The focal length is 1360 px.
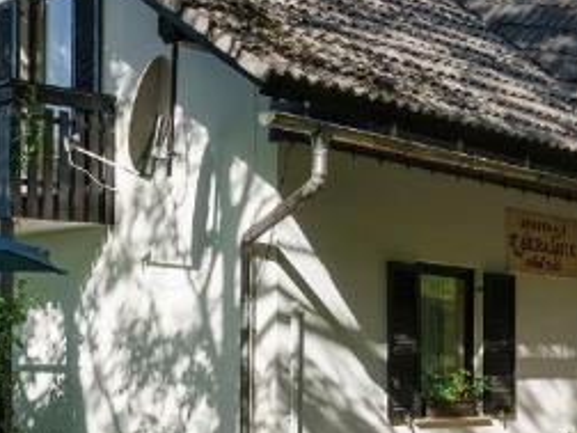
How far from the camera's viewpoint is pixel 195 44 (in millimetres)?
10428

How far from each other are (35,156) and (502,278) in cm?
415

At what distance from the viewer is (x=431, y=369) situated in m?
11.4

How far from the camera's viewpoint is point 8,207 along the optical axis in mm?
11428

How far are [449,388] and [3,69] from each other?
5285 mm

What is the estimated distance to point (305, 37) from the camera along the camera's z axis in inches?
420

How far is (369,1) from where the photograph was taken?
1346 cm

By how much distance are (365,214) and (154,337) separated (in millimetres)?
2016

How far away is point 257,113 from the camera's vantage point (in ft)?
34.4

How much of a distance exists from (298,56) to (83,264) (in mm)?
3347

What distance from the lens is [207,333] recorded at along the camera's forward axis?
1072 centimetres

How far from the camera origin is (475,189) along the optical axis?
1172cm

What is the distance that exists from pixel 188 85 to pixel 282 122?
85.6 inches

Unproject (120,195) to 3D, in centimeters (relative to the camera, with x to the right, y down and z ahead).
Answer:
(-141, -18, 1178)

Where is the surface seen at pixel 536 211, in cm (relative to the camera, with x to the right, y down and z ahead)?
(229, -4, 1233)

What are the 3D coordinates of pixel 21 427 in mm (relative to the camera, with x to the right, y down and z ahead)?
(-2420, 1935, 12823)

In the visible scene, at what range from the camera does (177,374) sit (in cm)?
1097
